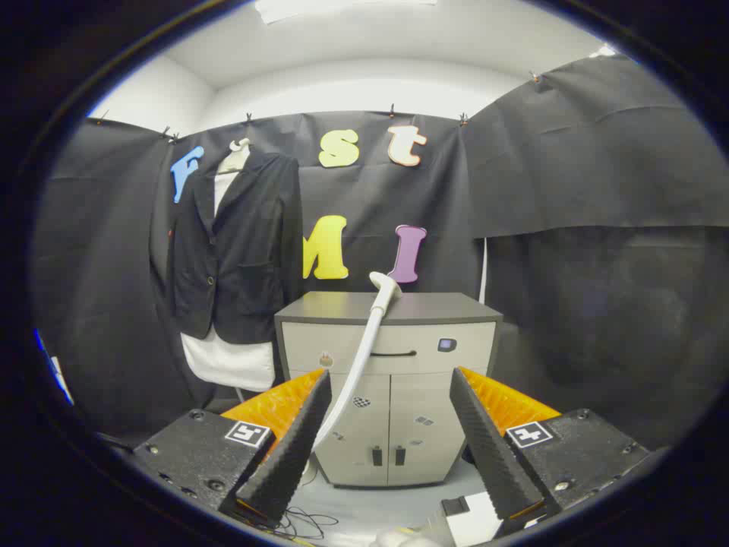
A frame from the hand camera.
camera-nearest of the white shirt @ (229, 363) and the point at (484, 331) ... the point at (484, 331)
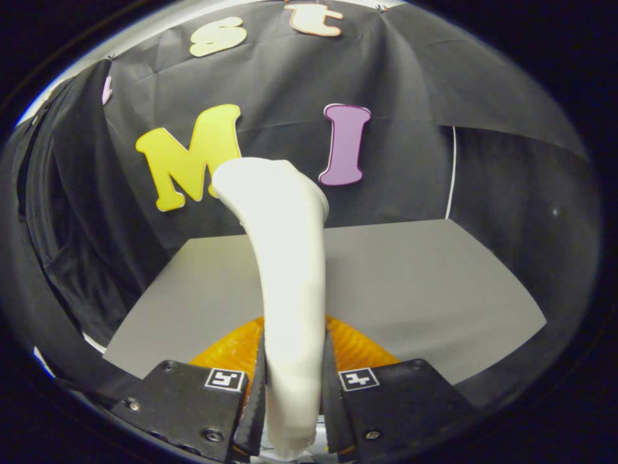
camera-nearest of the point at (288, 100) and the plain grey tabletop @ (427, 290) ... the plain grey tabletop @ (427, 290)
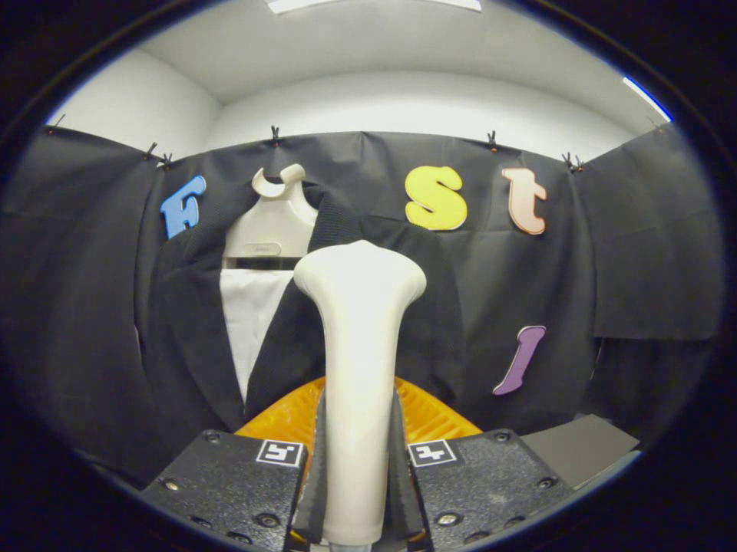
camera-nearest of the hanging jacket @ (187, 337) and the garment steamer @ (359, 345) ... the garment steamer
